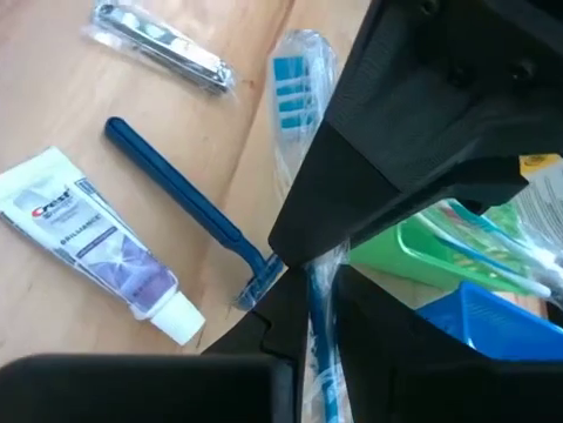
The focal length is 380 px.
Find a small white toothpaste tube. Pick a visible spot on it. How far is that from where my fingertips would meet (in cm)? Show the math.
Where the fingertips would meet: at (328, 278), depth ≈ 10.9 cm
Small white toothpaste tube: at (42, 195), depth ≈ 15.4 cm
Forward = object depth − fingertip depth = 15.4 − 10.9 = 4.5 cm
Right of the fingertips ≈ -11.2 cm
Down from the fingertips ≈ -2.6 cm
Total distance = √(forward² + right² + down²) = √(4.5² + (-11.2)² + (-2.6)²) = 12.3 cm
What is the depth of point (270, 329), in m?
0.07
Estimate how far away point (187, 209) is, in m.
0.19
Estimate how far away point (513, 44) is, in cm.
7.5
